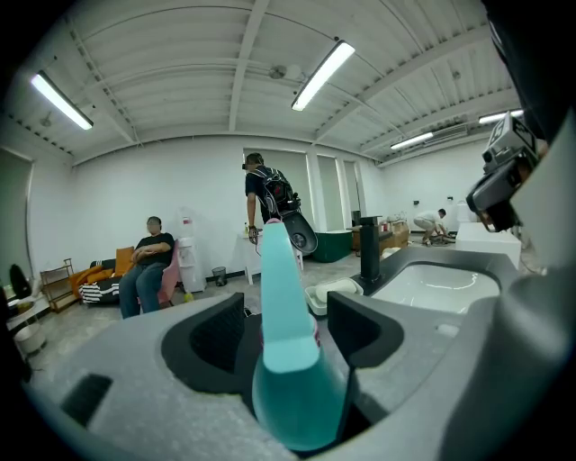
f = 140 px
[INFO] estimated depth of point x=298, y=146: 3.04 m
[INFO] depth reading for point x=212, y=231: 2.23 m
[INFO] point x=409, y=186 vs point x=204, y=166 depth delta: 1.52 m
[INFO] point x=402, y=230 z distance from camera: 2.34 m
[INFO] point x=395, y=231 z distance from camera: 2.32 m
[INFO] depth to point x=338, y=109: 2.05 m
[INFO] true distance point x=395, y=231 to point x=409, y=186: 2.87 m
